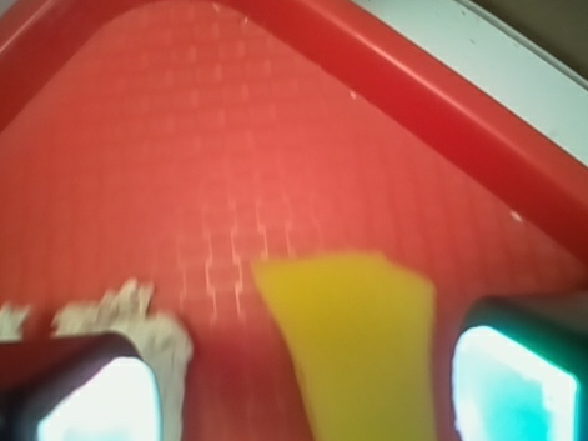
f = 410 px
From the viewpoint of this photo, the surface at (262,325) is 112 mm away.
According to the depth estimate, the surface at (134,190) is 117 mm from the camera.
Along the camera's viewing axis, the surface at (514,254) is 116 mm out.
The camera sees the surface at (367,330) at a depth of 112 mm.
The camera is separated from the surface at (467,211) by 118 mm.
